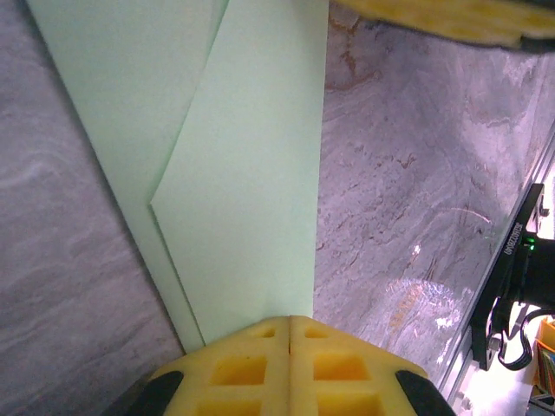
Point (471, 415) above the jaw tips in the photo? no
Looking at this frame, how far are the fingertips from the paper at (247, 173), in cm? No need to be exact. 5
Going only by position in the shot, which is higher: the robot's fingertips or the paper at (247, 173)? the paper at (247, 173)
